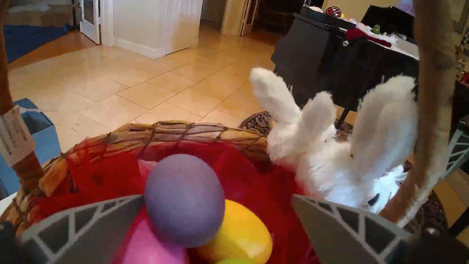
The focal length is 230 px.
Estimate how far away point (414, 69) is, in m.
0.709
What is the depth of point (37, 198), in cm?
12.4
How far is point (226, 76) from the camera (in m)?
2.829
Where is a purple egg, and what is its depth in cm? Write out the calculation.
Position in the image: (183, 191)
Opposite edges: (147, 213), (222, 188)
Apparent span = √((222 - 147)² + (213 - 188)²) = 79 px
Actual span ≈ 3.5 cm
Distance from the camera = focal length · actual span / apparent span = 230 · 3.5 / 79 = 10.2 cm
